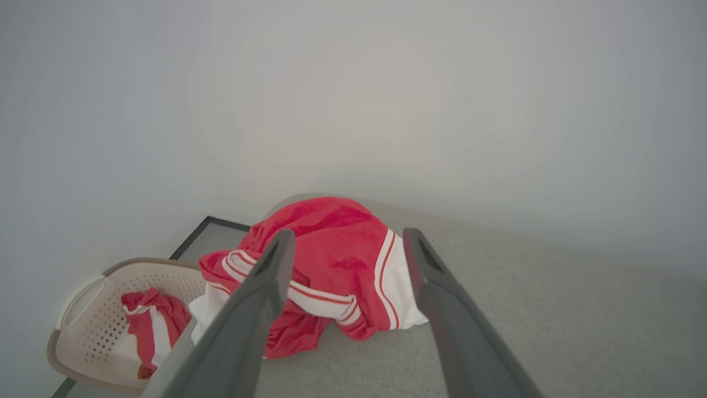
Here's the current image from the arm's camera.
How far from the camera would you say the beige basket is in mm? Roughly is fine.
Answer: 497 mm.
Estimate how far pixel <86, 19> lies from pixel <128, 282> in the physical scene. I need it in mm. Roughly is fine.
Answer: 509 mm.
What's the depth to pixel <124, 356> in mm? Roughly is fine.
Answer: 516 mm.
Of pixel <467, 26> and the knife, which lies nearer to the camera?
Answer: Not in frame.
